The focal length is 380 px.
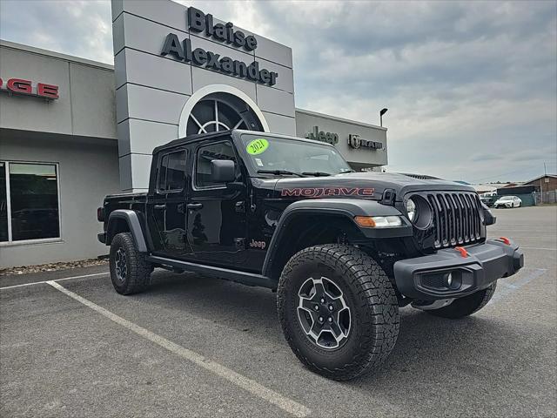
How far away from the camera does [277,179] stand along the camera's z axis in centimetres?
346

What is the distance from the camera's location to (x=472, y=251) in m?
2.96

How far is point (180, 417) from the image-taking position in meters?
2.30

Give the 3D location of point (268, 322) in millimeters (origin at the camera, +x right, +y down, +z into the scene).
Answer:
(-106, 1207, 4055)

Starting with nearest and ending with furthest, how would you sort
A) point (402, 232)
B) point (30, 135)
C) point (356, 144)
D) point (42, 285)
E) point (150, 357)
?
1. point (402, 232)
2. point (150, 357)
3. point (42, 285)
4. point (30, 135)
5. point (356, 144)

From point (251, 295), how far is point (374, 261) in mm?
2793

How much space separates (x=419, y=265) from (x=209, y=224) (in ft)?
7.39

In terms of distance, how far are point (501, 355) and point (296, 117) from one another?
1175 centimetres

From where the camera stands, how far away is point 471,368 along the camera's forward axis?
289 centimetres

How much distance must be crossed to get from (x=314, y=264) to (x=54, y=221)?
8.65 meters

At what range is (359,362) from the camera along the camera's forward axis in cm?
254

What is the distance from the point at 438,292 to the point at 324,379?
3.35 ft

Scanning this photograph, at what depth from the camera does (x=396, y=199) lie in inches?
107

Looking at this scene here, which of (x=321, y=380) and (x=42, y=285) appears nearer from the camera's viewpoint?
(x=321, y=380)

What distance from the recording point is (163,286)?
5926mm

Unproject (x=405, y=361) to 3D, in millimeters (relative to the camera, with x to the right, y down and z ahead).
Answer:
(1007, 1214, 3033)

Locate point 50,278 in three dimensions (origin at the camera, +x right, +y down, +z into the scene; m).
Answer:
(-4.31, 1.30, 7.20)

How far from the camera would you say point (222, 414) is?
7.64 ft

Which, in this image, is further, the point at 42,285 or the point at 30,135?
the point at 30,135

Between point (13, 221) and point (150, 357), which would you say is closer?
point (150, 357)

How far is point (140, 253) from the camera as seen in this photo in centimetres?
519

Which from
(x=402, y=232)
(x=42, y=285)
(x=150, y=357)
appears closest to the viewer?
(x=402, y=232)

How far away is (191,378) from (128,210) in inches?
133
